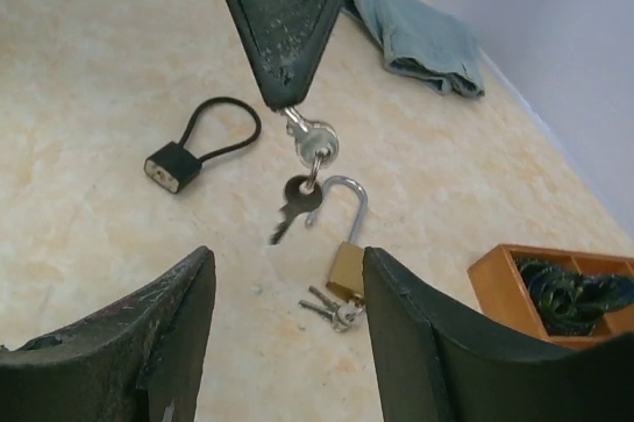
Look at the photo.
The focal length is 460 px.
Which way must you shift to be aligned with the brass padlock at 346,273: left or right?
right

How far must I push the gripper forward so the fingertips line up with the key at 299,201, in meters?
0.03 m

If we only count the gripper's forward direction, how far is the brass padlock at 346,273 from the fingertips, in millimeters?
103 mm

